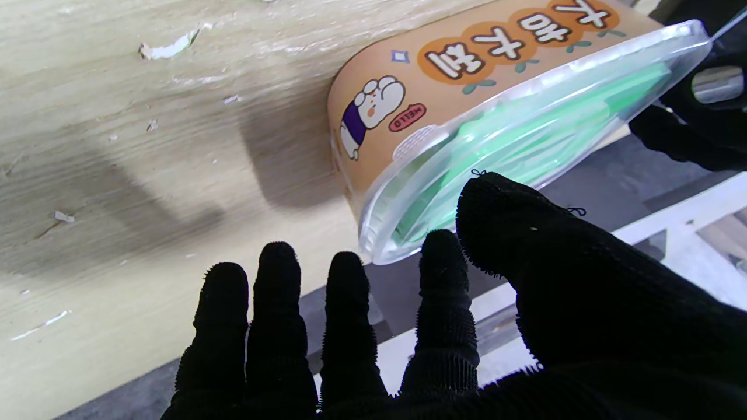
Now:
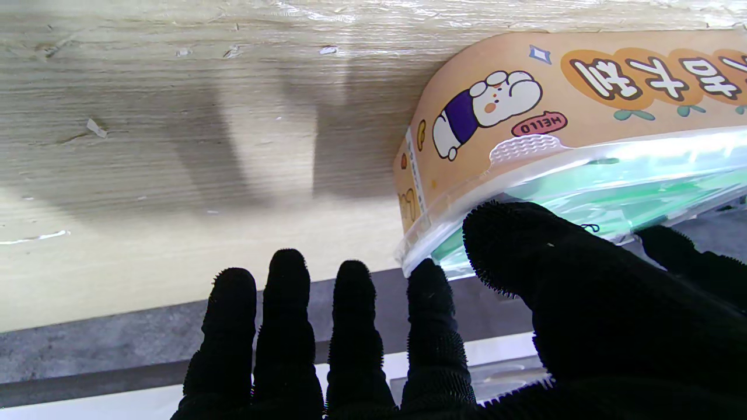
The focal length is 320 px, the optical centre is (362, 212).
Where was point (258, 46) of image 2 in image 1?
[172, 115]
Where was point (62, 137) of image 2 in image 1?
[38, 232]
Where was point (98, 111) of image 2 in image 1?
[61, 203]
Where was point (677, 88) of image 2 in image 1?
[515, 49]
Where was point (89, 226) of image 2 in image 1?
[86, 300]
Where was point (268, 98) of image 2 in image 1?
[197, 150]
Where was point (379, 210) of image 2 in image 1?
[342, 208]
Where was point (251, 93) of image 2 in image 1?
[182, 150]
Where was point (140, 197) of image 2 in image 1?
[122, 262]
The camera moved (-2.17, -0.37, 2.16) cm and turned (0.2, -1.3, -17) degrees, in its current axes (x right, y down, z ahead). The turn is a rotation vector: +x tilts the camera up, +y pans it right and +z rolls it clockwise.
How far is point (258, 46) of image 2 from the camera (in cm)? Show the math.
Same point in image 1: (172, 115)
Lens distortion: small
Without the rotation = (172, 115) rotated by (-0.2, 1.3, 17) degrees = (218, 68)
Disparity in x = 218 - 258 = -40 px
Pixels from centre = 218 - 362 = -144 px
Depth = (focal length * move right - pixels from centre * move ahead) / disparity = (320 * (-2.17) - (-144) * 2.16) / (-40) = (-694.4 - (-311.04)) / (-40) = -383.36 / (-40) = 9.6 cm
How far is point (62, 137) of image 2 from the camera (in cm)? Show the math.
Same point in image 1: (38, 232)
Lens distortion: small
Without the rotation = (38, 232) rotated by (-0.2, 1.3, 17) degrees = (60, 140)
Disparity in y = 140 - 137 = 3 px, too small to triangulate
Depth ≈ 10.8 cm
